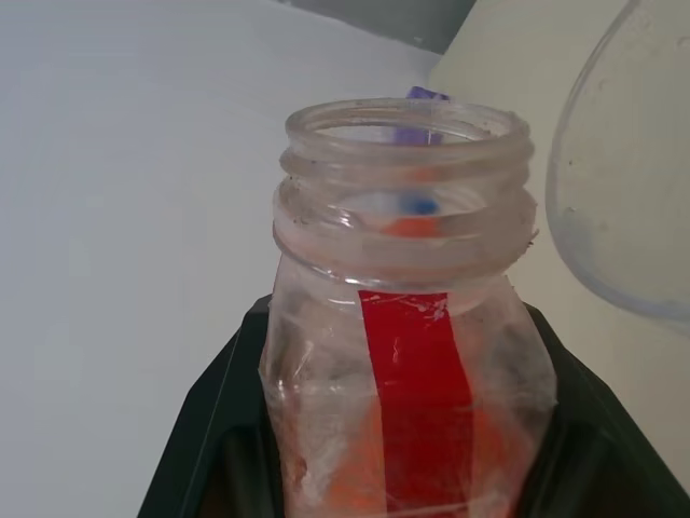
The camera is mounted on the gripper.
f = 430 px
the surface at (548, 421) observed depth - 0.066 metres
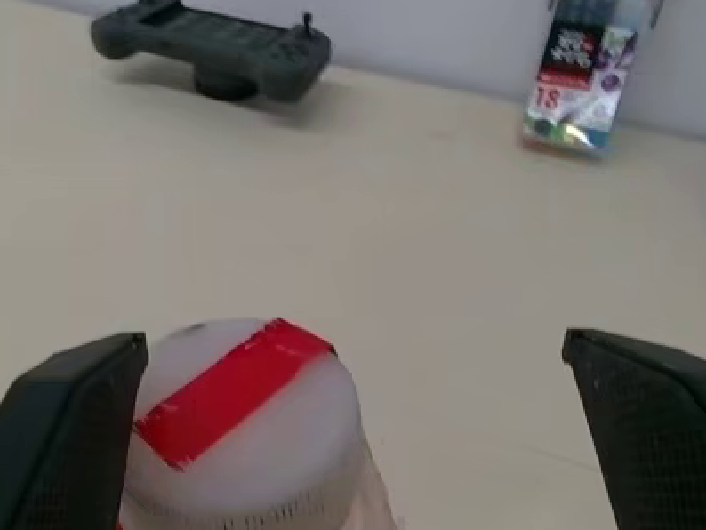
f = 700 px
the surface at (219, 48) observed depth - 0.571 metres
